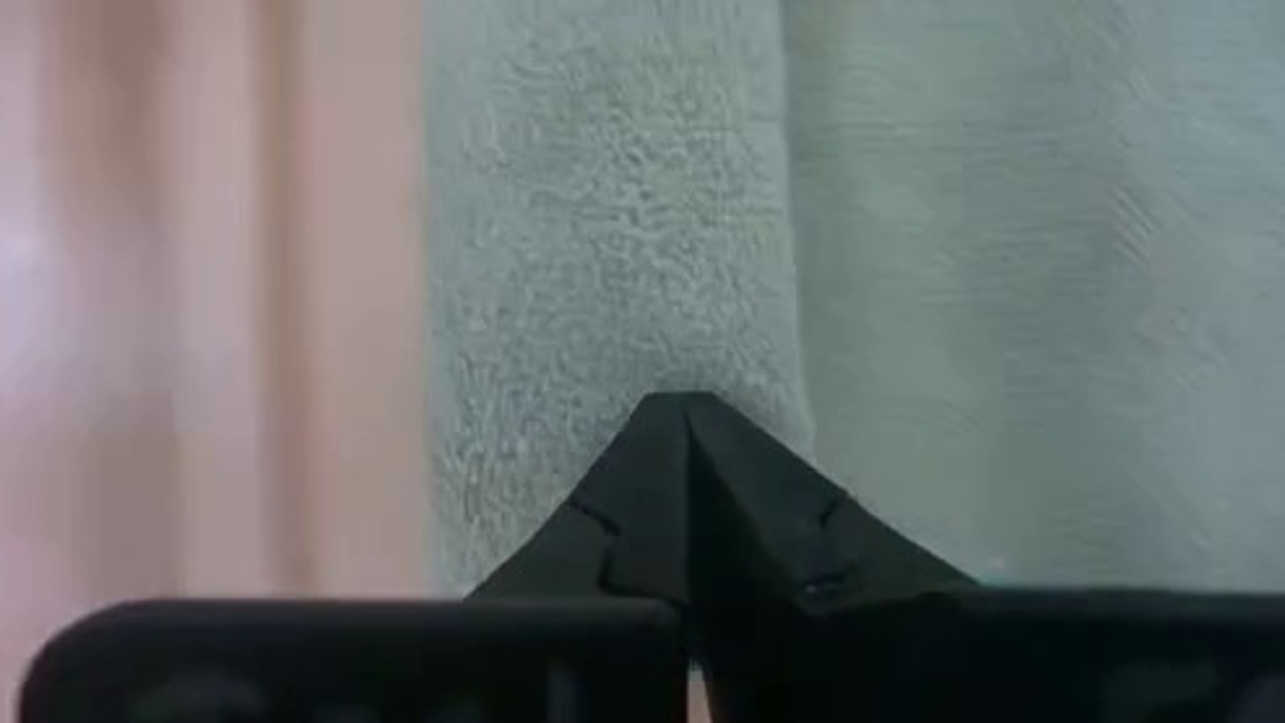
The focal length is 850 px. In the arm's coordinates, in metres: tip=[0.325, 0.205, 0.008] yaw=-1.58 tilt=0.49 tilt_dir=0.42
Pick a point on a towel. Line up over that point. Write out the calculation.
Towel: pixel (927, 84)
Going straight down, the gripper lands at: (686, 413)
Gap right in the image ≈ 0.036 m
Gap up in the image ≈ 0.046 m
Image right, in the arm's axes = (cos(yaw), sin(yaw)) = (cos(-1.58), sin(-1.58)) = (-0.009, -1.000)
Image up, in the arm's axes = (-sin(yaw), cos(yaw)) = (1.000, -0.009)
Move = gap right × image right + gap up × image up = 0.036 × (-0.009, -1.000) + 0.046 × (1.000, -0.009) = (0.046, -0.036) m
New position = tip + move = (0.325, 0.205) + (0.046, -0.036) = (0.371, 0.169) m
Distance to move = √(0.046² + (-0.036)²) = 0.058 m
Lined up to begin with (within 0.02 m)? 0.058 ≥ 0.02, so no
